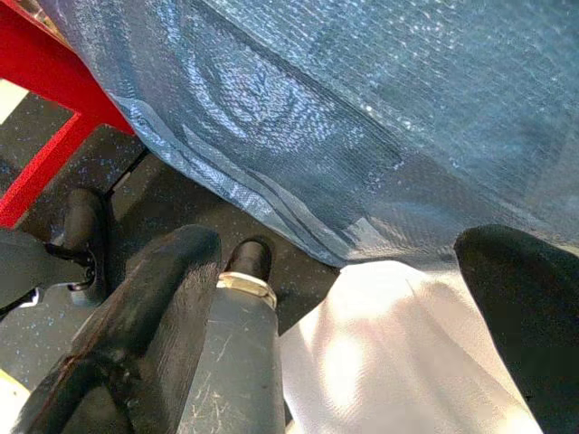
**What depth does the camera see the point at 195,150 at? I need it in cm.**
about 28.3 centimetres

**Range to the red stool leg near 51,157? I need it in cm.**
about 52.4 centimetres

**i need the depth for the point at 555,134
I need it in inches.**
about 4.0 inches

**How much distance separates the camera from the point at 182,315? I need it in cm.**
about 7.0 centimetres

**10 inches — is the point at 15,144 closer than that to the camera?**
no

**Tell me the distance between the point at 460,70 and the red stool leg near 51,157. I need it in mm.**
about 578 millimetres

